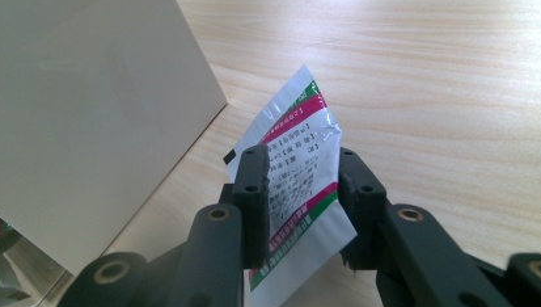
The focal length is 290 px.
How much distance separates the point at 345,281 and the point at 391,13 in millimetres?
181

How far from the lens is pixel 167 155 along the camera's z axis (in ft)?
0.525

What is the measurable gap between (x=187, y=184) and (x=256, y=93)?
7.3 centimetres

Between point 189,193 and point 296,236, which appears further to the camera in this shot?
point 189,193

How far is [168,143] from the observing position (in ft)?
0.519

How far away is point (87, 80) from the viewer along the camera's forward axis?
0.115m

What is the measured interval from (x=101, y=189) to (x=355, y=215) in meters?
0.118

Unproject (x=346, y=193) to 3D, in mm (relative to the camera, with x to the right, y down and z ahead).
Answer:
(22, 11, 81)

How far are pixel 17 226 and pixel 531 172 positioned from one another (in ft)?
0.675

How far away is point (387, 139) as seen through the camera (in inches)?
5.57

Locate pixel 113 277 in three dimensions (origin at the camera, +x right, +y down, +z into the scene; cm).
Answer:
(-3.1, 2.4, 5.6)

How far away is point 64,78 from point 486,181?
0.174 metres

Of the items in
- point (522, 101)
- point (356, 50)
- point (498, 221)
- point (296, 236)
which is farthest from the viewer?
point (356, 50)

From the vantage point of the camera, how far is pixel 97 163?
5.07 inches

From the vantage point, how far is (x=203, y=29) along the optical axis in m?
0.256

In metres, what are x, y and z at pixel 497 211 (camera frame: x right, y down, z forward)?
(0.089, 0.023, 0.110)

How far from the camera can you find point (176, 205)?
15.2 centimetres

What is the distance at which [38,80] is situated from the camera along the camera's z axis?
10.2 cm

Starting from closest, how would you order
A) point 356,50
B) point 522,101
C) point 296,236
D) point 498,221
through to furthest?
point 296,236, point 498,221, point 522,101, point 356,50

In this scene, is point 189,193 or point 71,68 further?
point 189,193

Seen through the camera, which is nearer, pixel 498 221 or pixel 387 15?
pixel 498 221

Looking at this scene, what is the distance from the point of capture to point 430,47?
0.555 ft

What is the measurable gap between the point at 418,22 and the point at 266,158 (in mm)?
159
